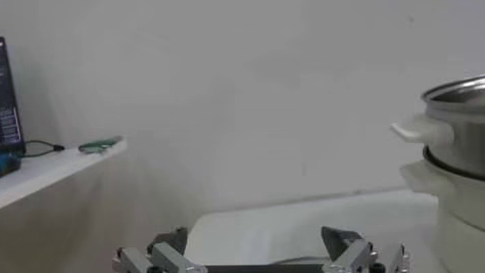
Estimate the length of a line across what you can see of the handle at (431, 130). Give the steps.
Physical size ≈ 6.9 cm
Edge pixels: (392, 124), (453, 134)
Size in the image = √((453 − 392)² + (134 − 124)²) = 62 px
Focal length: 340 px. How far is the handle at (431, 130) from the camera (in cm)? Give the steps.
Depth = focal length × physical size ÷ size in the image = 340 × 6.9 ÷ 62 = 37.8 cm
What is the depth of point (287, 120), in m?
0.698
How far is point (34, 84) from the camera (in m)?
0.776
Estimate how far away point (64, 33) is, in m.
0.736
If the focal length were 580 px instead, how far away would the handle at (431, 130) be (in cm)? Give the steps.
Depth = focal length × physical size ÷ size in the image = 580 × 6.9 ÷ 62 = 64.5 cm
